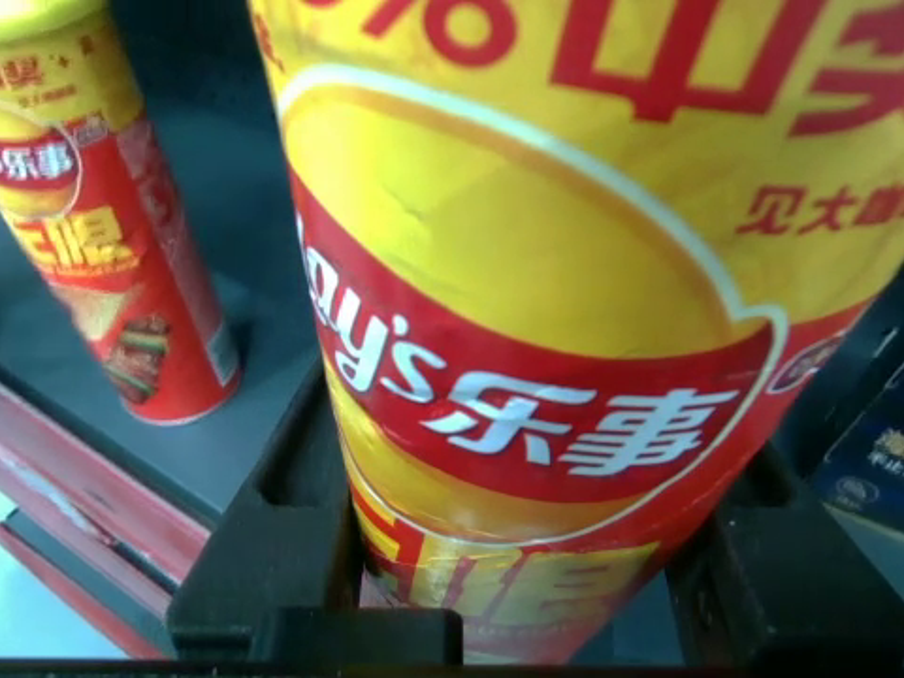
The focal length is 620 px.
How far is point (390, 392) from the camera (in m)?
0.063
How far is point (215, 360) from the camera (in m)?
0.327
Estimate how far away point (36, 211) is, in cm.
23.5
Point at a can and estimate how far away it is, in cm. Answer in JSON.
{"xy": [17, 64], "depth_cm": 20.1}
